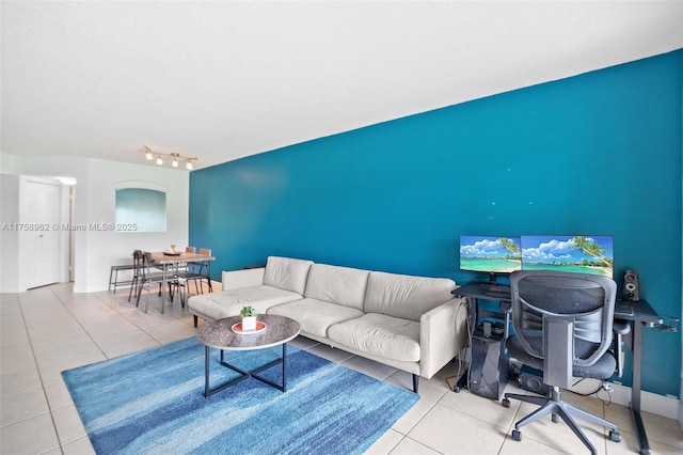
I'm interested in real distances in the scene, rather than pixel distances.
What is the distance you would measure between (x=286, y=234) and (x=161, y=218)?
12.8 feet

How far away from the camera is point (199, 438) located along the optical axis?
6.30 ft

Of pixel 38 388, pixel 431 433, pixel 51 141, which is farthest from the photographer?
pixel 51 141

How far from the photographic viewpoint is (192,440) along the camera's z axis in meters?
1.90

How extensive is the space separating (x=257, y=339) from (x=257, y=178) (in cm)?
360

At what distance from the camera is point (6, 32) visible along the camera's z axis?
6.64 feet

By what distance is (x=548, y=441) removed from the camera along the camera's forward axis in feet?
6.34

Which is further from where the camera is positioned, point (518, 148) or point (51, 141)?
point (51, 141)

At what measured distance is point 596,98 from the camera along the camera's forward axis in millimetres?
2463

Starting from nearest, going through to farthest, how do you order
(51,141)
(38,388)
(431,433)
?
1. (431,433)
2. (38,388)
3. (51,141)

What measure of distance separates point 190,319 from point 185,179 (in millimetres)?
4202

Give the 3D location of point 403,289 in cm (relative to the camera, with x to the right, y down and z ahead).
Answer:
(65, 65, 321)

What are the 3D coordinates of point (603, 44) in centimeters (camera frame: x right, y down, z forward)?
(181, -127, 212)

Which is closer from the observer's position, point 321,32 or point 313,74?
point 321,32

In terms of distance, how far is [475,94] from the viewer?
2.94 m

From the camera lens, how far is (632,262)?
233 cm

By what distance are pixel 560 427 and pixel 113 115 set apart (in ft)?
17.0

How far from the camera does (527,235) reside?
2.59m

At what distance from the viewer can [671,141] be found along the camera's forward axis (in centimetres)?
221

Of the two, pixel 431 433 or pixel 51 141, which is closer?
pixel 431 433

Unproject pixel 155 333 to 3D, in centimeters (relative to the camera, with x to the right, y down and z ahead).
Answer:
(-226, 129, 371)

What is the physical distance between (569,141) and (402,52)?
62.8 inches

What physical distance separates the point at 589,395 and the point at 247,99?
4.02m
